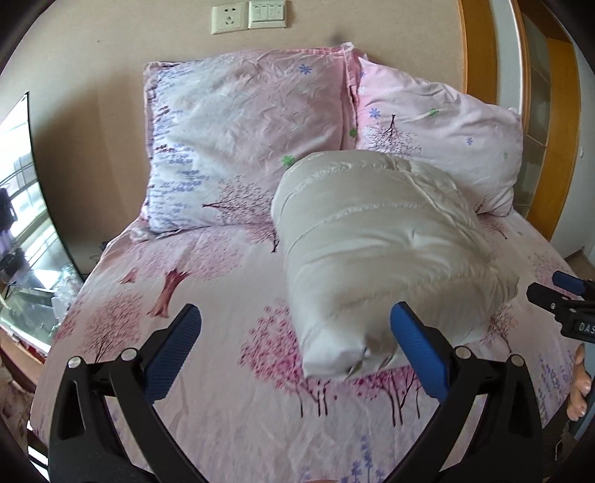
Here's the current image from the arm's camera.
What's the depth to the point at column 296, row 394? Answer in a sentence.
It's 18.4 cm away.

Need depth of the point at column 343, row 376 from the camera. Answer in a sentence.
That's 14.7 cm.

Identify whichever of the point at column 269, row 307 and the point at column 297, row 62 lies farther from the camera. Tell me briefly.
Farther: the point at column 297, row 62

